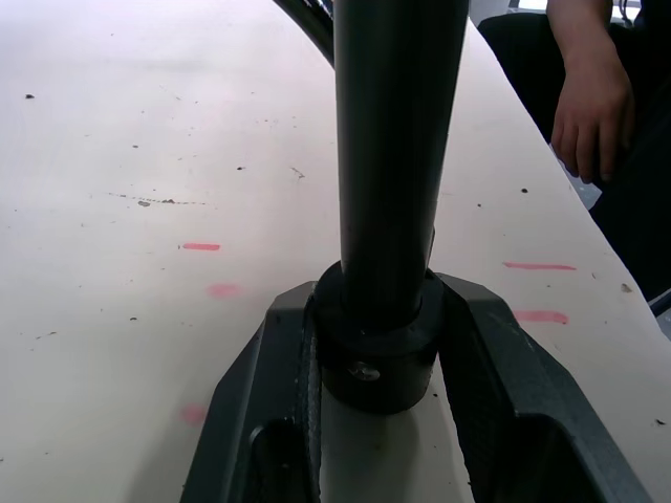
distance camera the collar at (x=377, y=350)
Somewhere near 7.4 centimetres.
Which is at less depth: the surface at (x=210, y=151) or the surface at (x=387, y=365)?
The closer one is the surface at (x=387, y=365).
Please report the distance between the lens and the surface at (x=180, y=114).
Maybe 17.9 centimetres.
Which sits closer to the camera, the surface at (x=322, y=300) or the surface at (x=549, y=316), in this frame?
Closer: the surface at (x=322, y=300)
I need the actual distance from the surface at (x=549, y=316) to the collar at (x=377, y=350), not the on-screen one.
Just about 6.4 centimetres.
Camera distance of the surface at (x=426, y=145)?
5.9 centimetres from the camera.
